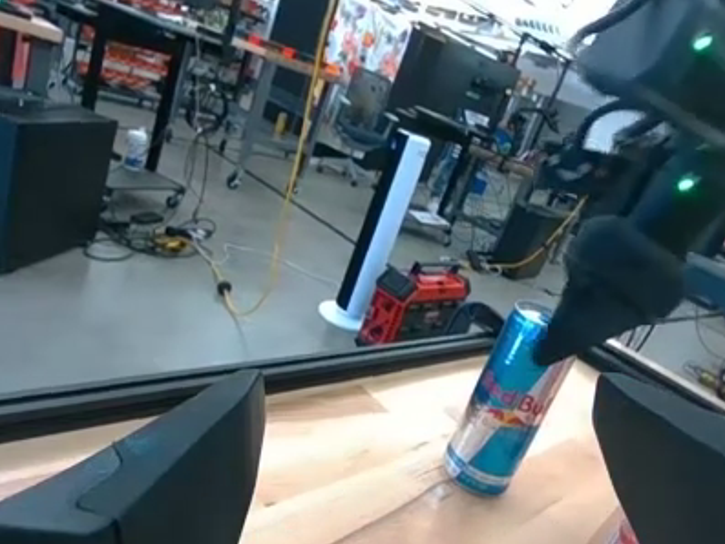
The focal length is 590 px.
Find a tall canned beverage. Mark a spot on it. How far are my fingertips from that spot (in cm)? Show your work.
Where the fingertips would meet: at (432, 398), depth: about 11.0 cm
Tall canned beverage: at (515, 387), depth: about 38.7 cm
Ahead = object depth - fingertip depth = 38.7 - 11.0 = 27.7 cm
Right of the fingertips: about 8.0 cm
Down from the fingertips: about 4.2 cm
Straight-line distance = sqrt(ahead^2 + right^2 + down^2) = sqrt(27.7^2 + 8.0^2 + 4.2^2) = 29.1 cm
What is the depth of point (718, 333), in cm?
441.3
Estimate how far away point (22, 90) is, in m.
2.433
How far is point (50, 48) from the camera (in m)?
2.373
